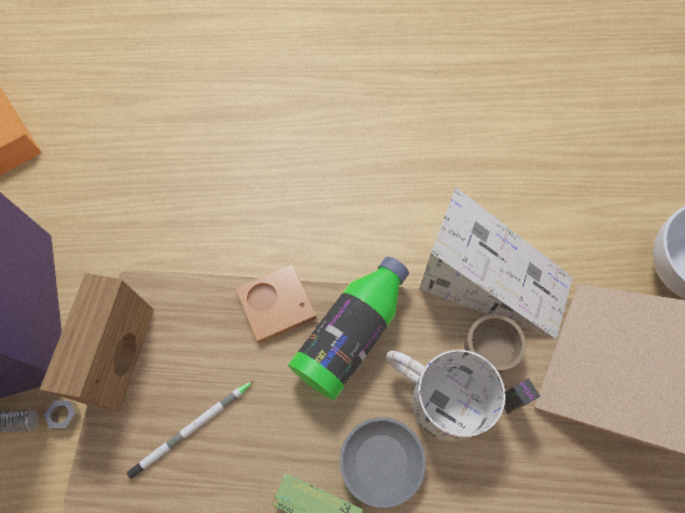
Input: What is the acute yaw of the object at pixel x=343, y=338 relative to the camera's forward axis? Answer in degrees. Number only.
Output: 38
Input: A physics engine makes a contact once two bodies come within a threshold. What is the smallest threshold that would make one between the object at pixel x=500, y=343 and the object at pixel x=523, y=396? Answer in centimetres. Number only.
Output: 1.6
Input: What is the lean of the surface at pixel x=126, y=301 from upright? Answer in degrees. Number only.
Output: 0
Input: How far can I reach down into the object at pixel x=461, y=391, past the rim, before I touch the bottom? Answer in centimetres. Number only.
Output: 6.0
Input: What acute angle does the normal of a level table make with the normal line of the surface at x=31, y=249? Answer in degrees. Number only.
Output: 90
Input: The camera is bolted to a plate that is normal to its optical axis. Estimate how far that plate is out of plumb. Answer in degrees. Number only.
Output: 66
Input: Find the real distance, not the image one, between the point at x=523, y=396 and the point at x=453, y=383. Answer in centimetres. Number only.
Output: 7.6
